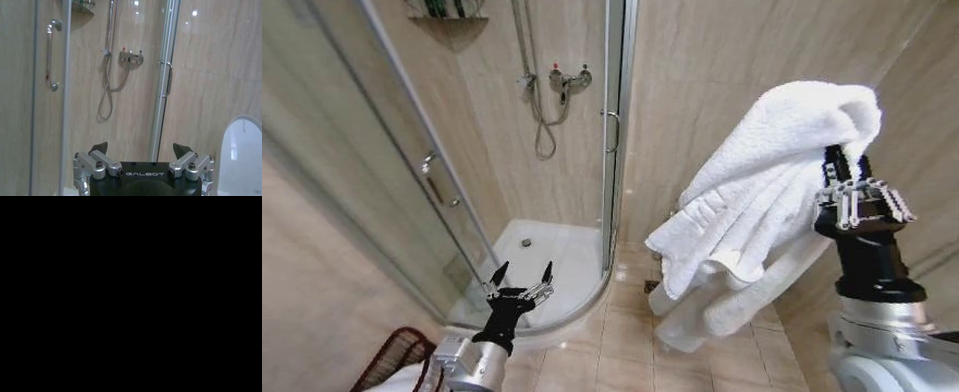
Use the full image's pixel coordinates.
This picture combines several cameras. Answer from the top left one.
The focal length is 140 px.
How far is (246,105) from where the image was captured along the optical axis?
113.1 cm

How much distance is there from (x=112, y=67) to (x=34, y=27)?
74.5 cm

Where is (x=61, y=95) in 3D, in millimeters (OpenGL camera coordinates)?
(-235, 6, -468)

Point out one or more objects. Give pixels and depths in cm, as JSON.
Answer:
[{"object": "white toilet lid", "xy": [246, 154], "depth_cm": 85.2}]

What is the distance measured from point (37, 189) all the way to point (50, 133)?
56.7 centimetres

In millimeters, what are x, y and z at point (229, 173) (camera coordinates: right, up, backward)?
(607, -349, -825)

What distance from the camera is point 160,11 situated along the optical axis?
108.5 centimetres

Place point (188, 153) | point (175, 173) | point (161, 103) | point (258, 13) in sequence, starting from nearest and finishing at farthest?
point (175, 173) → point (188, 153) → point (161, 103) → point (258, 13)

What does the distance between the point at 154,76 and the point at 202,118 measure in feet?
1.664

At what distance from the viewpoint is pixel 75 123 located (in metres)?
1.198

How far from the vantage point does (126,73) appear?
1.160m

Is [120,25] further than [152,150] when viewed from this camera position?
Yes

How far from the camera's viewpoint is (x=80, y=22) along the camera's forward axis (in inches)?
45.62

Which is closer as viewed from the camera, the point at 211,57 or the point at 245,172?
the point at 245,172

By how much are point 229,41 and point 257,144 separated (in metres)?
0.631

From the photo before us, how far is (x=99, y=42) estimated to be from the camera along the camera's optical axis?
3.799 ft

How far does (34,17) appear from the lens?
430mm

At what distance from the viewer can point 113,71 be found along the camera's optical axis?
45.82 inches
